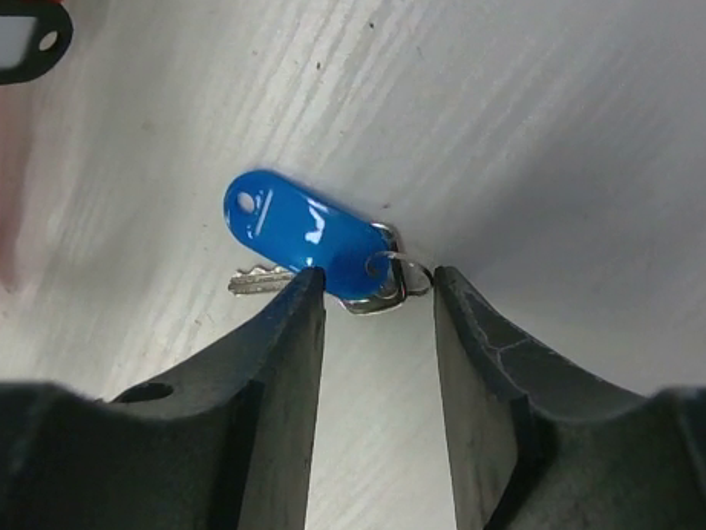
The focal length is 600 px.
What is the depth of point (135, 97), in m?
0.16
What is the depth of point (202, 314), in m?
0.17
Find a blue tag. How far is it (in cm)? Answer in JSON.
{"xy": [284, 222], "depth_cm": 15.4}
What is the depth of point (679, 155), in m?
0.13
